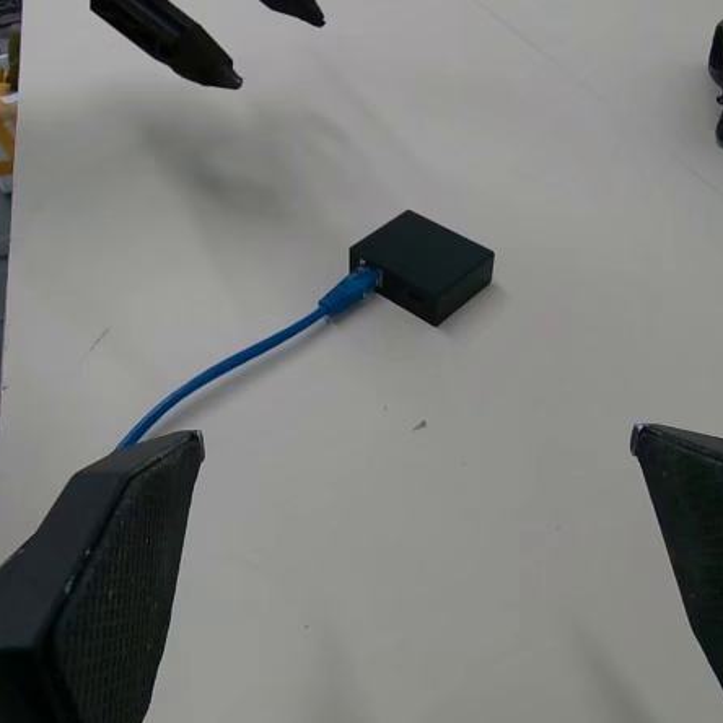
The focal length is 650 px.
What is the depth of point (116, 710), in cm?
6.7
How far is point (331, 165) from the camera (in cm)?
38.6
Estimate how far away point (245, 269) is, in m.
0.33
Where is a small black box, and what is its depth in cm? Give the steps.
Location: (433, 269)
Edge pixels: (366, 239), (475, 294)
Size in pixels = √((475 − 366)² + (294 − 239)²) = 122 px
Actual size ≈ 5.8 cm
Distance = focal length × actual size / size in pixels = 650 × 5.8 / 122 = 30.9 cm
